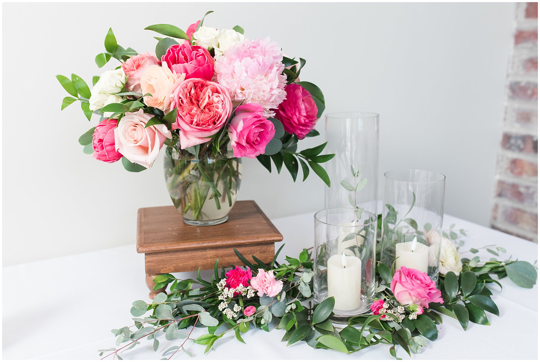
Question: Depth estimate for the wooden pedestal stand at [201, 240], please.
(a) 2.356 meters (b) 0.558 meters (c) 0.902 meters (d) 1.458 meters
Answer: c

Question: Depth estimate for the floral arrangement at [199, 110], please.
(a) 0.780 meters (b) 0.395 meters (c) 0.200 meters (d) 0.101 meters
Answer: a

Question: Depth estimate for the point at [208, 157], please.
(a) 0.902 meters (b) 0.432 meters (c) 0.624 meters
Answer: a

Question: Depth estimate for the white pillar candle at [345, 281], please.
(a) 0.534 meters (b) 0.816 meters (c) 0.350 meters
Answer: b

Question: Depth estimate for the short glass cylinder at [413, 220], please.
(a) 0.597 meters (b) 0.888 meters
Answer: b

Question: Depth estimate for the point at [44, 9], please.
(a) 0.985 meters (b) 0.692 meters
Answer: a

